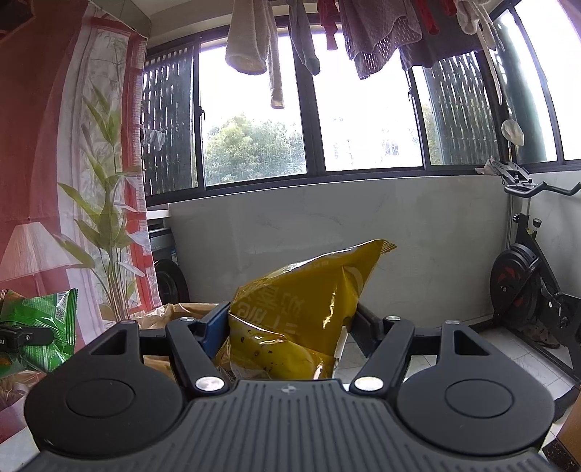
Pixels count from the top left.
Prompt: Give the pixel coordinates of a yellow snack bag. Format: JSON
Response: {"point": [300, 308]}

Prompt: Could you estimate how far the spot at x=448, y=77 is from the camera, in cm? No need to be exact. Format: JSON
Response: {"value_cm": 154}

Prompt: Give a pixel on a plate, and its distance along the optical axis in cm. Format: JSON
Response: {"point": null, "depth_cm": null}

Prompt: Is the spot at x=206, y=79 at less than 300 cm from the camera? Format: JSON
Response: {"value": true}

